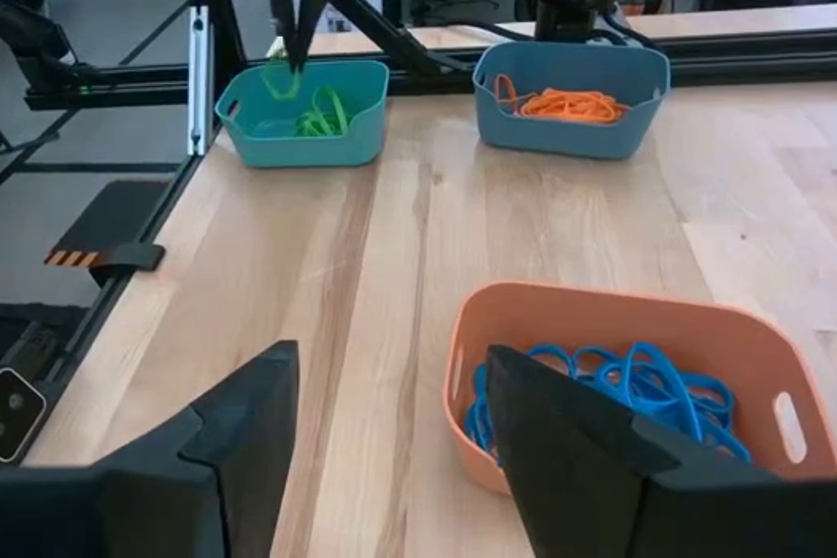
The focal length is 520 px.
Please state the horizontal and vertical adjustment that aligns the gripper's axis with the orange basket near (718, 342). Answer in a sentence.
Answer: Shift 18.0 centimeters right and 6.9 centimeters down.
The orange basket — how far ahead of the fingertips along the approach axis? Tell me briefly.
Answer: Around 13.8 centimeters forward.
